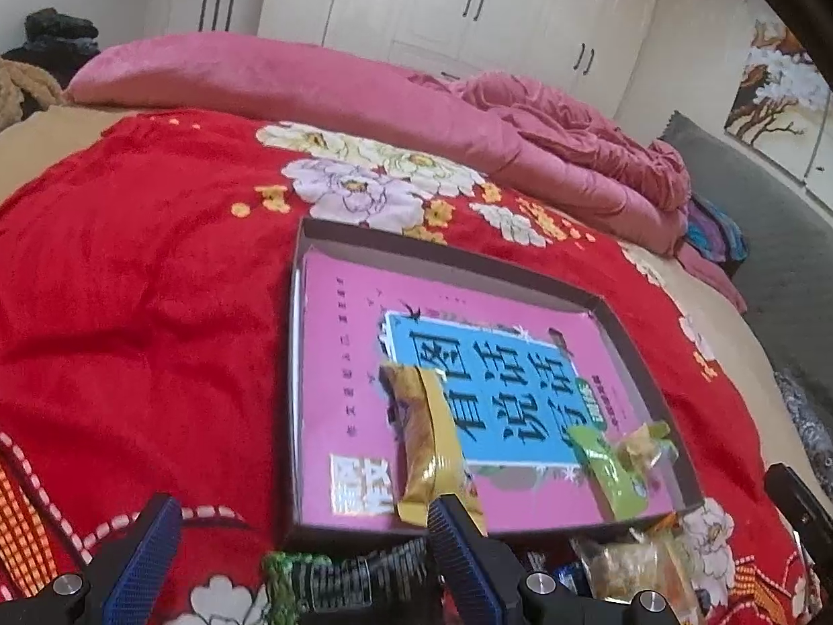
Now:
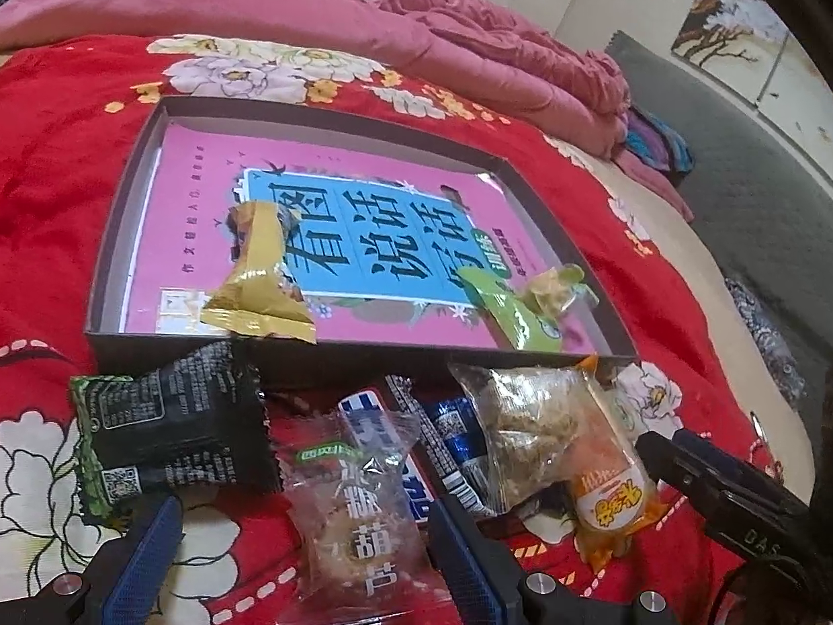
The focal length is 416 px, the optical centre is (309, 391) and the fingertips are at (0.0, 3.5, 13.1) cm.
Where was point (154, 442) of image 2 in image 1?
[360, 624]
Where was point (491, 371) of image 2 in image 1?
[603, 547]
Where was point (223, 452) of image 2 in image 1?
out of view
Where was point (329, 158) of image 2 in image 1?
[456, 300]
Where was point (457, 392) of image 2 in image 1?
[574, 560]
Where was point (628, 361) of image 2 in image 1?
[695, 509]
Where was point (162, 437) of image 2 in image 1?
[368, 621]
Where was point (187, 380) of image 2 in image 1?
[393, 574]
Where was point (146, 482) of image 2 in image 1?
out of view
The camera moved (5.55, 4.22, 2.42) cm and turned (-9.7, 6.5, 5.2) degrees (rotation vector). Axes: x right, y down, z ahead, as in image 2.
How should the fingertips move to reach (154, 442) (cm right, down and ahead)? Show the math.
In image 1: (360, 624)
Lens distortion: too large to triangulate
Depth by eye ≈ 11.9 cm
Right of the camera ≈ -4.7 cm
Down from the camera ≈ 1.6 cm
Offset = (right, down, depth) - fingertips = (-4.7, 1.6, 11.9) - (0.0, 3.5, 13.1) = (-4.7, -1.9, -1.2) cm
Between the fingers? no
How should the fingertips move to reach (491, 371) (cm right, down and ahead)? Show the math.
In image 1: (603, 547)
Lens distortion: too large to triangulate
Depth by eye ≈ 14.6 cm
Right of the camera ≈ 6.9 cm
Down from the camera ≈ -0.7 cm
Offset = (right, down, depth) - fingertips = (6.9, -0.7, 14.6) - (0.0, 3.5, 13.1) = (6.9, -4.2, 1.5) cm
Between the fingers? no
